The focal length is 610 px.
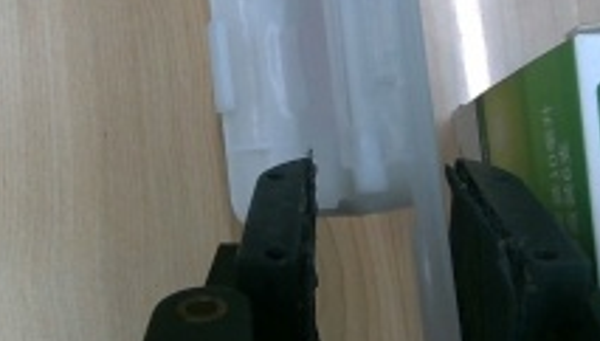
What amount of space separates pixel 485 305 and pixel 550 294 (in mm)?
12

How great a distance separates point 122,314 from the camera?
186mm

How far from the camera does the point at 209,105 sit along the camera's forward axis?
0.609ft

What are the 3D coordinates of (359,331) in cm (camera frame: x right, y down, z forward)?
(1.8, 4.8, 18.0)

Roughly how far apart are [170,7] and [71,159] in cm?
5.5

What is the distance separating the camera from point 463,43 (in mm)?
180

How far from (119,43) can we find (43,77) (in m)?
0.03

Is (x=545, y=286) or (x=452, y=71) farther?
(x=452, y=71)

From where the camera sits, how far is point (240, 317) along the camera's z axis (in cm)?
6.9

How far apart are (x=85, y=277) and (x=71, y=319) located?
13 mm

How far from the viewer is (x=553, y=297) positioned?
7.0 cm

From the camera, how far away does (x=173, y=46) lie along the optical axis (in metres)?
0.19

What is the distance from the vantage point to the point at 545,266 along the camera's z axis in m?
0.07

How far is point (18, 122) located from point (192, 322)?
14.6 cm

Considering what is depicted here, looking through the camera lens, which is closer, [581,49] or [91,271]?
[581,49]

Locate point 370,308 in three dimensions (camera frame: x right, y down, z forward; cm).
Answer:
(2.1, 4.1, 18.0)

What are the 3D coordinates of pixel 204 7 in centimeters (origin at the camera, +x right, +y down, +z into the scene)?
(-2.9, -4.9, 18.7)

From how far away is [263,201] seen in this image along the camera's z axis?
92 millimetres

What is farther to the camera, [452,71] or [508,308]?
[452,71]

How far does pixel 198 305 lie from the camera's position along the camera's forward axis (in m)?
0.07

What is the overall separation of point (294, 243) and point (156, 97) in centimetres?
12.0
